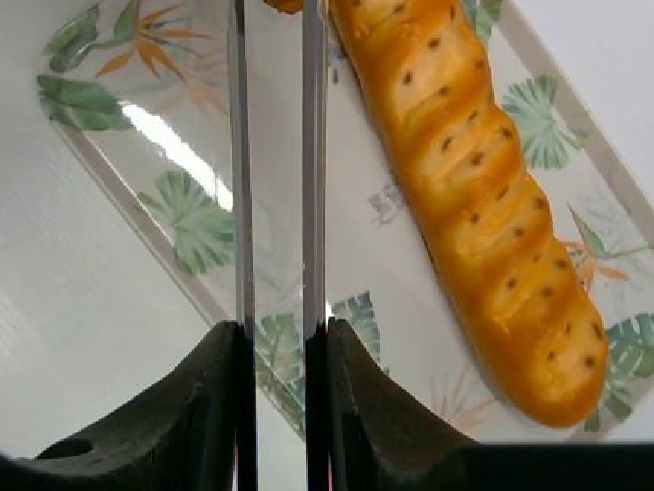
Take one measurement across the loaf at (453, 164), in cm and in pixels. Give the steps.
Physical size ≈ 8.0 cm
Endpoints: (402, 187), (517, 138)
Size in pixels = √((517 − 402)² + (187 − 138)²) = 125 px
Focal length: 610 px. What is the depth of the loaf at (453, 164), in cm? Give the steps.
Distance from the camera = focal length × physical size ÷ size in pixels = 610 × 8.0 ÷ 125 = 39.0 cm
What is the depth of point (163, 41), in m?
0.394
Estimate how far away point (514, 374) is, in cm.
39.2
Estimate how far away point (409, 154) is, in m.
0.387
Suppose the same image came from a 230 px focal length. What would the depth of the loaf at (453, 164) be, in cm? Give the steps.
Distance from the camera = focal length × physical size ÷ size in pixels = 230 × 8.0 ÷ 125 = 14.7 cm
